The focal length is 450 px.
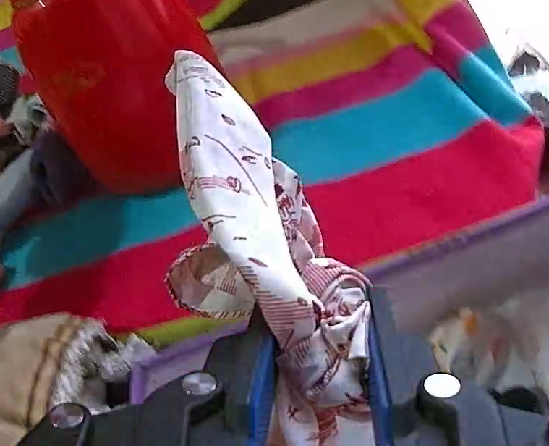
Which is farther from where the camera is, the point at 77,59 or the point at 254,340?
the point at 77,59

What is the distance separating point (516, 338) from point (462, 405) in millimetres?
253

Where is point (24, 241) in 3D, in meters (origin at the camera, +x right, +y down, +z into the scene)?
(-0.225, 0.020, 0.358)

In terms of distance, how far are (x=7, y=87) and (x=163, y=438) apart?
0.552m

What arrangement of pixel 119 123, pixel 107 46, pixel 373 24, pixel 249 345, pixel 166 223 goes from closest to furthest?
pixel 249 345
pixel 107 46
pixel 119 123
pixel 166 223
pixel 373 24

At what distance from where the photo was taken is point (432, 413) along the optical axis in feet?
0.236

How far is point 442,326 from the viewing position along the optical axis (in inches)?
11.05

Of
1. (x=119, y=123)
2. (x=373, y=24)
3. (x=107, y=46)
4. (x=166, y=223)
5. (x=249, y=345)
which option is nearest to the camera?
(x=249, y=345)

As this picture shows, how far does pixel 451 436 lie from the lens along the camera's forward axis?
0.213ft

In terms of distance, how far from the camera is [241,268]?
0.096 metres

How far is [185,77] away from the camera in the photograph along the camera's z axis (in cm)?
10.8

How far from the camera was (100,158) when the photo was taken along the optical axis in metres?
0.303

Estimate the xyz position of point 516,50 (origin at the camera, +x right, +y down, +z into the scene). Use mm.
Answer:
(534, -381, 838)

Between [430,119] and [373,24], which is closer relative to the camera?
[430,119]

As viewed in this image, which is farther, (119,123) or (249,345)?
(119,123)

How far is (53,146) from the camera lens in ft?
1.047

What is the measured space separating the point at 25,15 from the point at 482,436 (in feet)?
0.993

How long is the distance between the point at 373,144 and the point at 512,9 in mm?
715

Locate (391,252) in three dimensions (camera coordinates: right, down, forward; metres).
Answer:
(0.065, 0.017, 0.245)

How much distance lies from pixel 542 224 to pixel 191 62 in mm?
216

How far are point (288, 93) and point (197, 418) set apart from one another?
1.026ft

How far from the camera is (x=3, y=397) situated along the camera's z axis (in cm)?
19.3

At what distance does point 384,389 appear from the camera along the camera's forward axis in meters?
0.080
